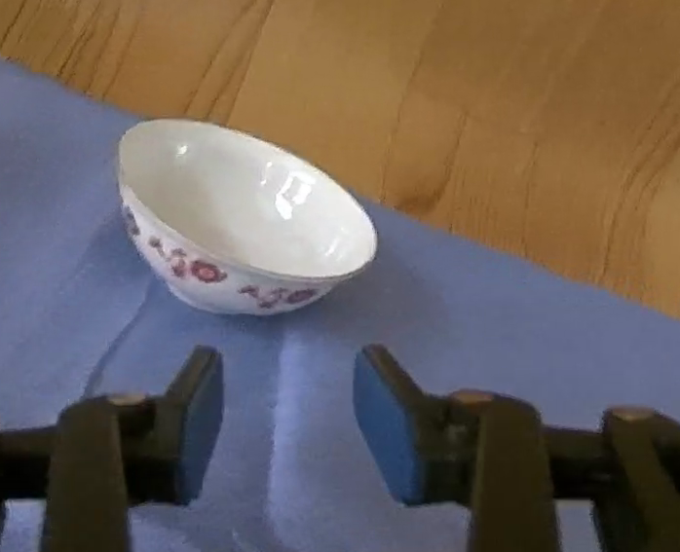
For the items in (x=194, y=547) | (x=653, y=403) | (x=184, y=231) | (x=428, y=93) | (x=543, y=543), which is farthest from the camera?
(x=428, y=93)

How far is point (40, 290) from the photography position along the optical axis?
209mm

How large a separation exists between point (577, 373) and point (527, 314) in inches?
1.50

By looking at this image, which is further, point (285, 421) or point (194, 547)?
point (285, 421)

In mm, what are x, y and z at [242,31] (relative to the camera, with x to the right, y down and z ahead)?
(-53, -132, 376)

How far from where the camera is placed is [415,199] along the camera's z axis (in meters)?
0.388

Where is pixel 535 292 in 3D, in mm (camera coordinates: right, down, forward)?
(97, 9, 351)

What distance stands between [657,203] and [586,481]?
1.279 ft

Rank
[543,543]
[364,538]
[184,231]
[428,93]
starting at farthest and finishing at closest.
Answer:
1. [428,93]
2. [184,231]
3. [364,538]
4. [543,543]

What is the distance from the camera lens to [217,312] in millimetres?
230

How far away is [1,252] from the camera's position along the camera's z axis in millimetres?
212

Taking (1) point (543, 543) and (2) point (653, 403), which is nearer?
(1) point (543, 543)

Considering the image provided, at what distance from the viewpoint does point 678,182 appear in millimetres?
433

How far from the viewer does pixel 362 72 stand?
1.287 feet

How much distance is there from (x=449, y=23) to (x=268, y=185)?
0.179 m

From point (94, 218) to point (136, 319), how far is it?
5.3 cm

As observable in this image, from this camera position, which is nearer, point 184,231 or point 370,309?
point 184,231

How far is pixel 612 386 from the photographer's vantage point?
30.7 cm

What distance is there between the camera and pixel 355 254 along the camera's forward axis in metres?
0.243

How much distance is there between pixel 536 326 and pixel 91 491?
27.4cm

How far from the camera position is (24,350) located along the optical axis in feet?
0.614

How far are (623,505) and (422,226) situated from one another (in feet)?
0.926

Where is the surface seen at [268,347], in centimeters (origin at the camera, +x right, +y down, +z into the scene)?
(-2.3, 2.3, 23.6)
